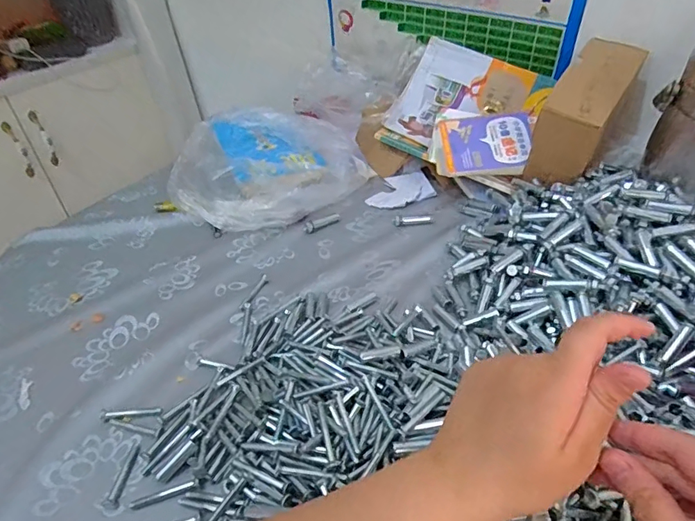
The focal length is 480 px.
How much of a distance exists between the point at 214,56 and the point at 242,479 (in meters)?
1.118

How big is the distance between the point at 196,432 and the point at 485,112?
1.946 ft

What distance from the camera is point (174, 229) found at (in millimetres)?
674

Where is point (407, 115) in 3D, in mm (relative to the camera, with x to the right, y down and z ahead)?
(92, -227, 748)

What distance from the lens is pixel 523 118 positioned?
682mm

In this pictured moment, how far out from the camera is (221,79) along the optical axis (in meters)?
1.233

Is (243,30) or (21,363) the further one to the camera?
(243,30)

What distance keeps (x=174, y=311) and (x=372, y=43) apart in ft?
2.033

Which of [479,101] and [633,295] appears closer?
[633,295]

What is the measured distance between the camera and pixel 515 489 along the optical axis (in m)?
0.229

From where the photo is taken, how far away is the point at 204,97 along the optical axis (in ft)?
4.311

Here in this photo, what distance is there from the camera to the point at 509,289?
52.4 cm

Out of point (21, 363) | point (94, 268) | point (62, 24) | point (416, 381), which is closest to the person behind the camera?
point (416, 381)

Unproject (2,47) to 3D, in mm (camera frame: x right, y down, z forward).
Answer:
(-892, -550, 1228)

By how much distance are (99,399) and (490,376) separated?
38.3 cm

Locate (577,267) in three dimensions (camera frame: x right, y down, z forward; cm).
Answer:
(24.1, 0.8, 50.6)

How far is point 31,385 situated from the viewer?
1.576ft

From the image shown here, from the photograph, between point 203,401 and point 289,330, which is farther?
point 289,330

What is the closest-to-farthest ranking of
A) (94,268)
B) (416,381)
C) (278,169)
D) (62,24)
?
1. (416,381)
2. (94,268)
3. (278,169)
4. (62,24)

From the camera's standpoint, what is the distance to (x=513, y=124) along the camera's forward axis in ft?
2.216

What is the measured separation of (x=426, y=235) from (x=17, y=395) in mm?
488

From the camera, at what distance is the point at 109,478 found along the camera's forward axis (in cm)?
40.4

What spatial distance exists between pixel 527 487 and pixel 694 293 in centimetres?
34.7
